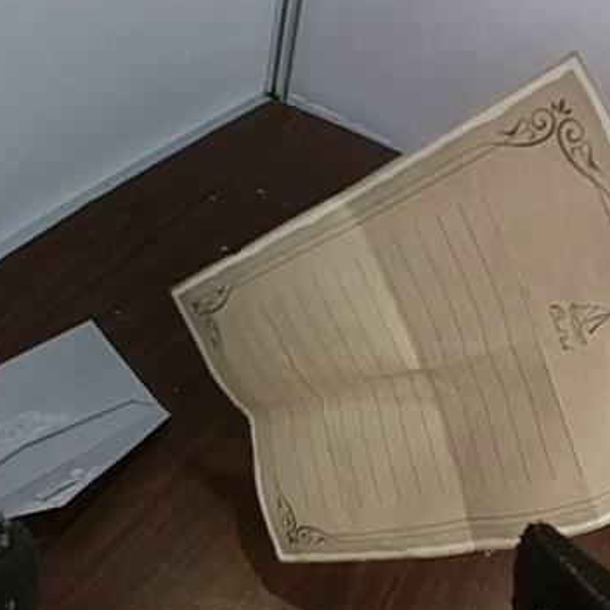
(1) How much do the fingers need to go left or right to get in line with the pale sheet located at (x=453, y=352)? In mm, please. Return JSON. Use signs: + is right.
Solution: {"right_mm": 75}
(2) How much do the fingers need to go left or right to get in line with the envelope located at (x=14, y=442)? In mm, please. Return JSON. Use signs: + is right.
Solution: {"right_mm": -197}
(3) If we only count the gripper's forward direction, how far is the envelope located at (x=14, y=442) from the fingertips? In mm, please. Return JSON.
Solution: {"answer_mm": 244}
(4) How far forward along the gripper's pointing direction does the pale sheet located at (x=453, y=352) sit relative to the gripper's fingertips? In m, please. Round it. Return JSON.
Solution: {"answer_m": 0.14}
